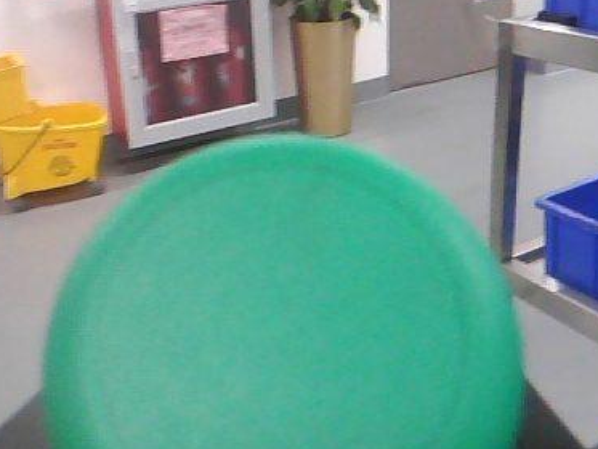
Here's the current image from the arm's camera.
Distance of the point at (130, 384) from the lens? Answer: 7.4 cm
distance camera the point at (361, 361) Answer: 7.4 cm
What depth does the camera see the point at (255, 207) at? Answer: 8.1 cm
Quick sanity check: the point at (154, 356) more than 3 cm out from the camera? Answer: yes
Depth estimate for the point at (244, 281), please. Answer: 7.8 cm
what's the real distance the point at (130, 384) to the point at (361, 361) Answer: 2.1 cm
